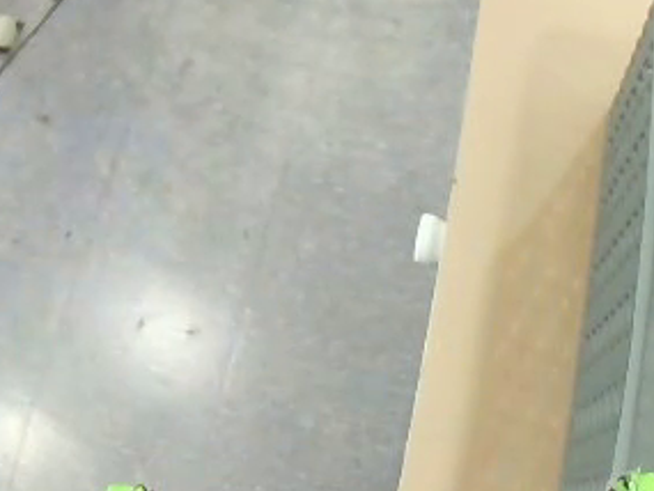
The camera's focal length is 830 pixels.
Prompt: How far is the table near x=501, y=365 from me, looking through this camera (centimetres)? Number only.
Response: 39.0

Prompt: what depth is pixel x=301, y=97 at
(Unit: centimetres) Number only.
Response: 142.7

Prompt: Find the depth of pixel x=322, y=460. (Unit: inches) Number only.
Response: 48.0

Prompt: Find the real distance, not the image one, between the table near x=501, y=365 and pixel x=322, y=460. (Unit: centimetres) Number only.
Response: 87.5

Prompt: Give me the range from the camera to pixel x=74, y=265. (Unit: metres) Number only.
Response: 1.362

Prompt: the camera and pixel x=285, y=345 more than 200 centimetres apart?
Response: no

